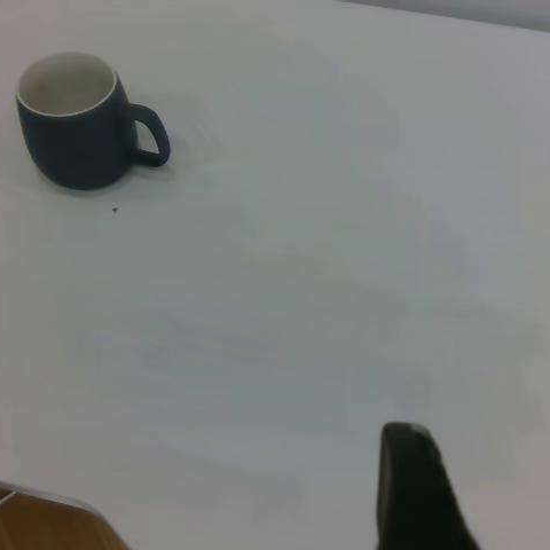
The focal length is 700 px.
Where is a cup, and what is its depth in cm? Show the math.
Pixel: (77, 111)
Edges: (65, 53), (112, 182)
Size in pixels = √((112 - 65)² + (182 - 53)²) = 137 px
Physical size ≈ 10.8 cm
Depth = focal length · physical size / size in pixels = 700 · 10.8 / 137 = 55.2 cm
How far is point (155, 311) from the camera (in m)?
0.535
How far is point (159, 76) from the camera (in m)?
0.671
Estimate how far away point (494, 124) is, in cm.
62.3
